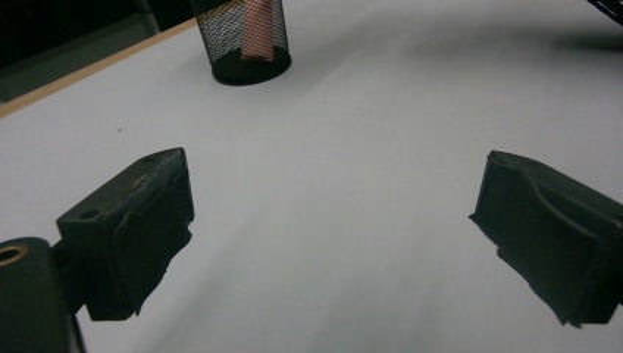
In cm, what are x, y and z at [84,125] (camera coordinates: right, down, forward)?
(-20.5, -4.5, 28.6)

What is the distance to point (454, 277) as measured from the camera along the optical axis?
14.7 cm

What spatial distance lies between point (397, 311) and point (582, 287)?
87 millimetres

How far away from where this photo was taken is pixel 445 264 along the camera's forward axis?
15.2cm

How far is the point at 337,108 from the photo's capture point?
264 mm

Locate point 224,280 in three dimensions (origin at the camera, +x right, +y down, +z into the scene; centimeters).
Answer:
(-4.3, 5.2, 15.9)

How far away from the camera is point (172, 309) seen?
15.0 cm

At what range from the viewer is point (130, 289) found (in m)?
0.070

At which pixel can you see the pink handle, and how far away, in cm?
(257, 30), 29.4 cm

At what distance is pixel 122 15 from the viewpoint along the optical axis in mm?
1599

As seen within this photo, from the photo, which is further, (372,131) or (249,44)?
(249,44)

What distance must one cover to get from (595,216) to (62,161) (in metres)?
0.315

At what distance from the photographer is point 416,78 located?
28.5 centimetres

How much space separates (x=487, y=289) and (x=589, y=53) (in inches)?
11.07

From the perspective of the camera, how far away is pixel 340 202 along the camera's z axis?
18.9 centimetres

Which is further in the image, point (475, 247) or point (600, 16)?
point (600, 16)

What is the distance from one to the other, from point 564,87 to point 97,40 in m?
1.884

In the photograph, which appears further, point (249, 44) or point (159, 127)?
point (249, 44)
